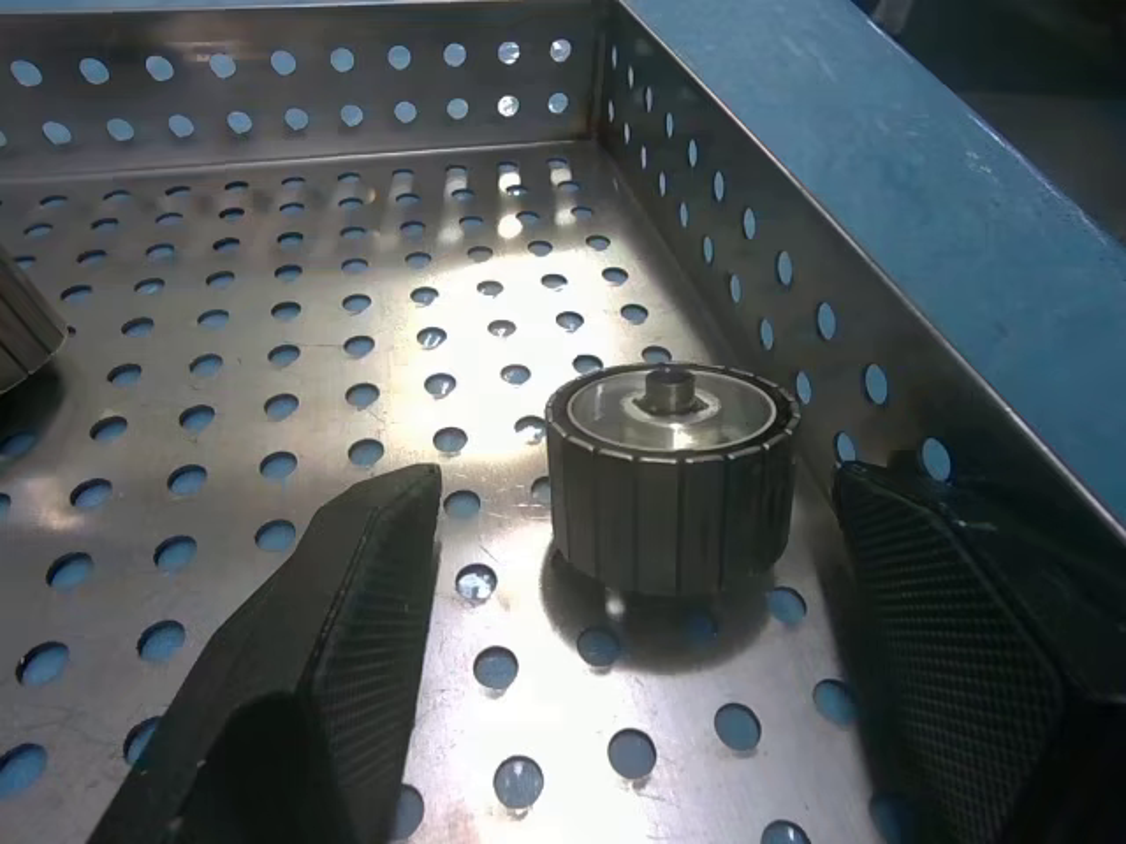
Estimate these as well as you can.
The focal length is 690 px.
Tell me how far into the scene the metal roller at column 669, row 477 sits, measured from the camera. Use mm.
90 mm.
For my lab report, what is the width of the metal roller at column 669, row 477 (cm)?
3.5 cm.
